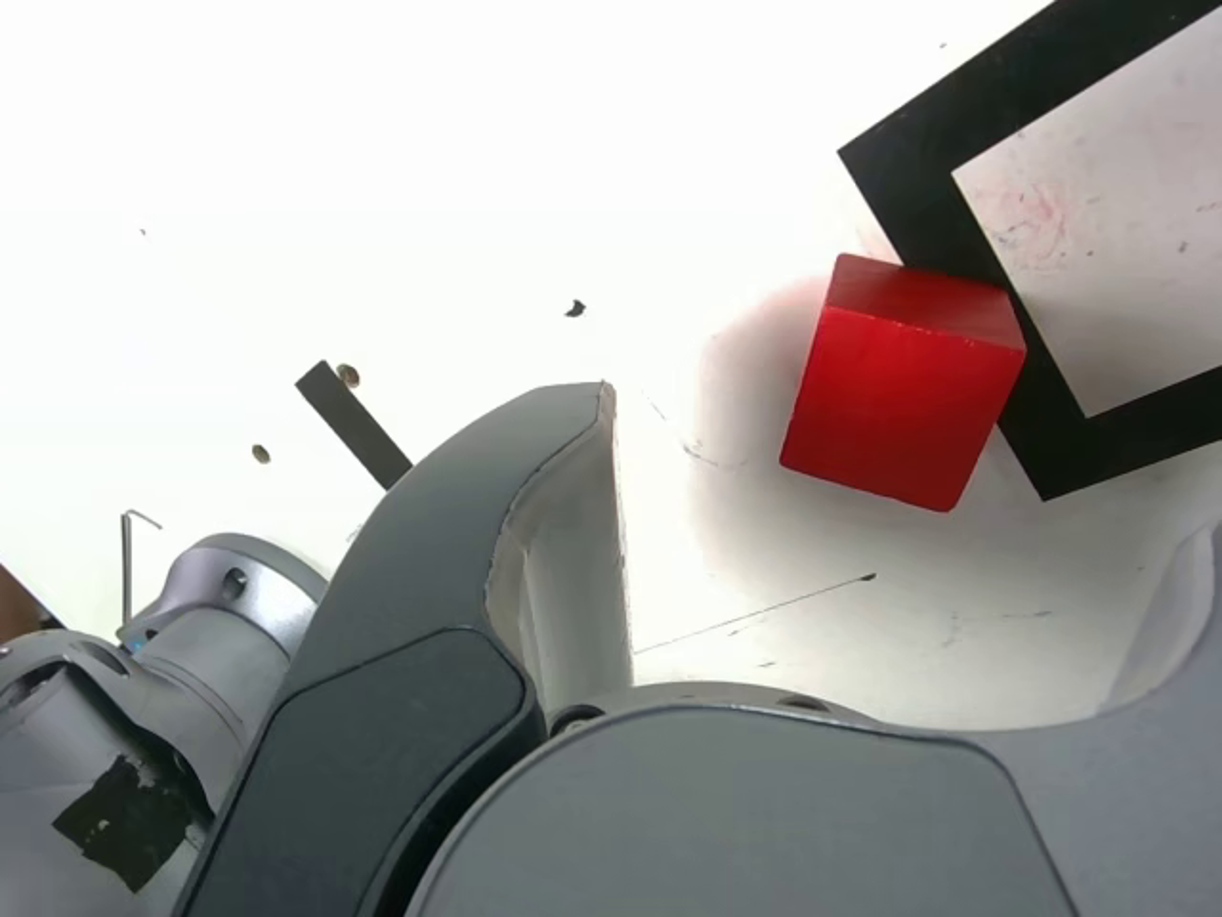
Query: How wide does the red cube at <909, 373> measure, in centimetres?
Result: 3.9 cm
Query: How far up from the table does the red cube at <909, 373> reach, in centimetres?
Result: 4.2 cm
